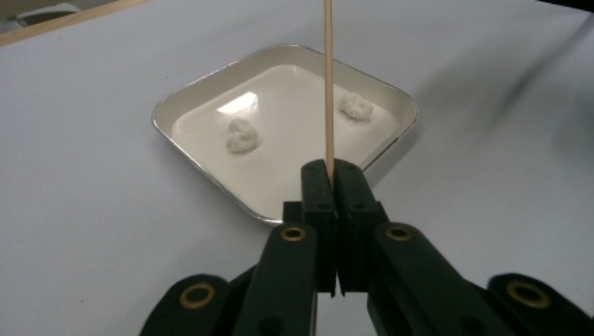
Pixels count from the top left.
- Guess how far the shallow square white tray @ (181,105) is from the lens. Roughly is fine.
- approx. 23 centimetres
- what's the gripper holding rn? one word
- Stick
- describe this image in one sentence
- A black gripper holds a thin wooden stick upright in front of a shallow white metal-rimmed tray with two small white crumpled clumps in it, on a pale tabletop.
